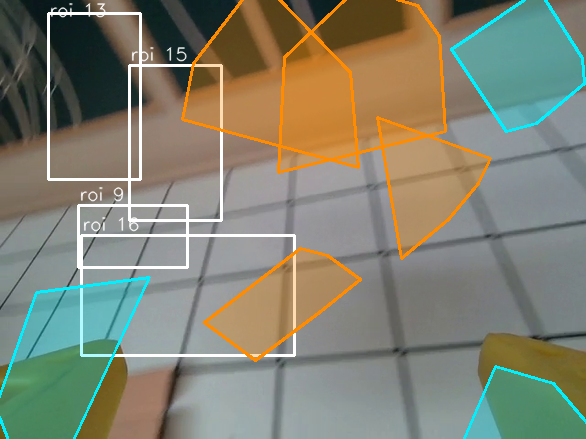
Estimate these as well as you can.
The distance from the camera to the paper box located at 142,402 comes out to thirty-two centimetres.
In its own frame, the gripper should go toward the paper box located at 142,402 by fourteen centimetres to the left and twenty-one centimetres down.
